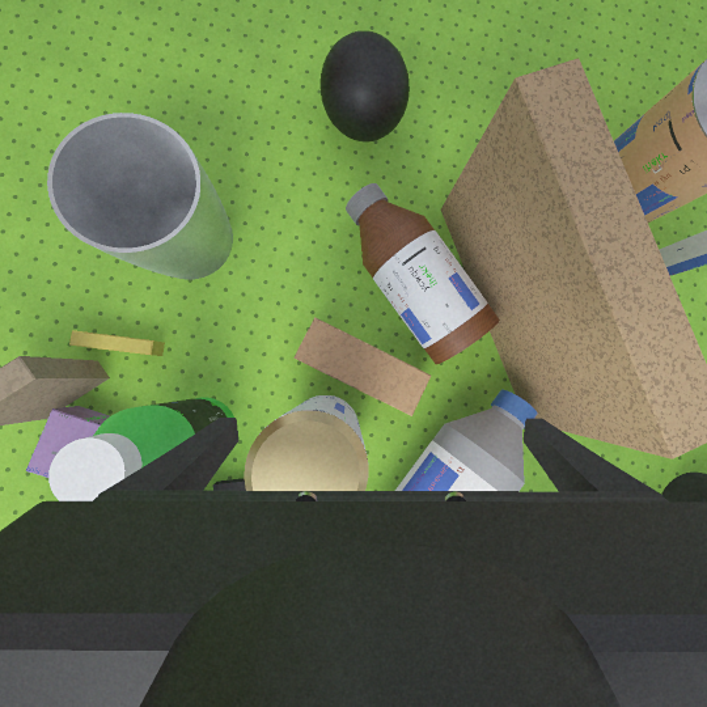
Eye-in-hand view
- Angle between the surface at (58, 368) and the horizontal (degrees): 90
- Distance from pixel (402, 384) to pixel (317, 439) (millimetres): 112
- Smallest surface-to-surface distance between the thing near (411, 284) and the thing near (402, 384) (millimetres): 10
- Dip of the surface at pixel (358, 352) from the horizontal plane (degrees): 0
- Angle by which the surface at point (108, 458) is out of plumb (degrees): 90
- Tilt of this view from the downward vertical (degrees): 4
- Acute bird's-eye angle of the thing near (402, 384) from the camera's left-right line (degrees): 27
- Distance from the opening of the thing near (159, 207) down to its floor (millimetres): 80
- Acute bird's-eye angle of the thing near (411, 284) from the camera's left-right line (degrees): 54
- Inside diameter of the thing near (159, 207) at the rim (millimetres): 76
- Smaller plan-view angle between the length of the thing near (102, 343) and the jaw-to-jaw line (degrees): 7
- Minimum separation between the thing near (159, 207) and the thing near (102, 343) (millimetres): 48
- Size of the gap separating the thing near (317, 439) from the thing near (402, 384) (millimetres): 13
